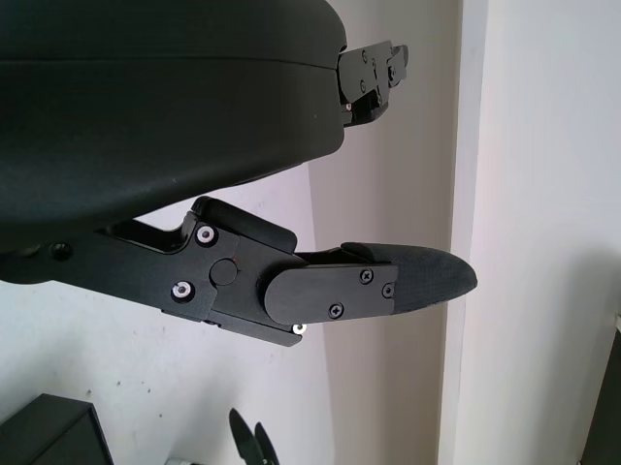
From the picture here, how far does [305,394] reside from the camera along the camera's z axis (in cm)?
63.0

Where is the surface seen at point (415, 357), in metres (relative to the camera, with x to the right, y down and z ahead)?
(0.173, 0.210, 0.619)

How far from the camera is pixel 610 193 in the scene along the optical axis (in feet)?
1.440

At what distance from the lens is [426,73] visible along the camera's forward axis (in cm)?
46.1

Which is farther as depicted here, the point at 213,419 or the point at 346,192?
the point at 346,192

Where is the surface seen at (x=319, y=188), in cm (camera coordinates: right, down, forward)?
(1.5, -6.2, 57.2)

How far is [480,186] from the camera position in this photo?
1.574 ft

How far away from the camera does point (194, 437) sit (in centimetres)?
34.5

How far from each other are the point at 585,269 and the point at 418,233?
209mm

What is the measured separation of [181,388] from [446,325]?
367mm

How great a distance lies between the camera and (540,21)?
403 mm

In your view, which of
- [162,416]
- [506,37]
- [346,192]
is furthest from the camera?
[346,192]

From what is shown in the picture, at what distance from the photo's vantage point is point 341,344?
0.673 meters

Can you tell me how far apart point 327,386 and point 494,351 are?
0.317m

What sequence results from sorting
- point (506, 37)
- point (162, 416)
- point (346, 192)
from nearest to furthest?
1. point (162, 416)
2. point (506, 37)
3. point (346, 192)

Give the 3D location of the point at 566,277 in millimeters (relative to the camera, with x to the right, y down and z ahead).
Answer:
(331, 62, 487)

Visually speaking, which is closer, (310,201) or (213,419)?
(213,419)

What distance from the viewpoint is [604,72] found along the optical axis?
0.403 m

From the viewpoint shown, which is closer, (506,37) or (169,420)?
(169,420)

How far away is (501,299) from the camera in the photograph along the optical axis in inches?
20.63

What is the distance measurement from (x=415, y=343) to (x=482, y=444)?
0.206m

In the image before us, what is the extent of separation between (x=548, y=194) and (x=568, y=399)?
313mm

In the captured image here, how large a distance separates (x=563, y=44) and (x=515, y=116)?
0.272 feet
